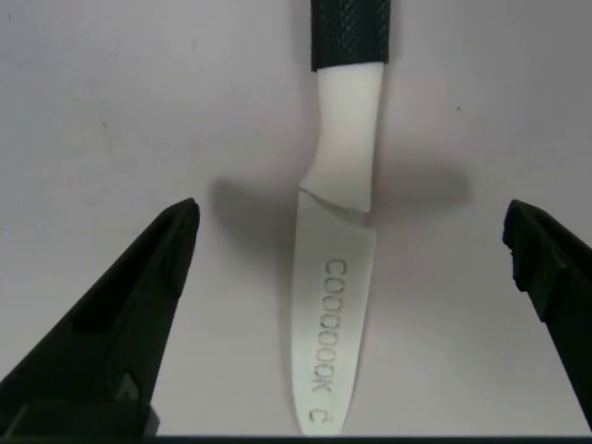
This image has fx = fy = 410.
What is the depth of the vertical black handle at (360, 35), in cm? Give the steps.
Actual size ≈ 2.1 cm
Endpoints: (312, 35), (387, 35)
Size in pixels = 387 - 312 = 75 px
Distance from the camera = focal length · actual size / size in pixels = 410 · 2.1 / 75 = 11.5 cm
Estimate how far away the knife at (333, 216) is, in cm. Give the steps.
Actual size ≈ 2.3 cm
Endpoints: (298, 214), (365, 218)
Size in pixels = √((365 - 298)² + (218 - 214)²) = 67 px
Distance from the camera = focal length · actual size / size in pixels = 410 · 2.3 / 67 = 14.1 cm
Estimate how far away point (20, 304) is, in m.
0.156
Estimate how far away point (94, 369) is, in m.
0.066
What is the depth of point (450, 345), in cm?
15.9
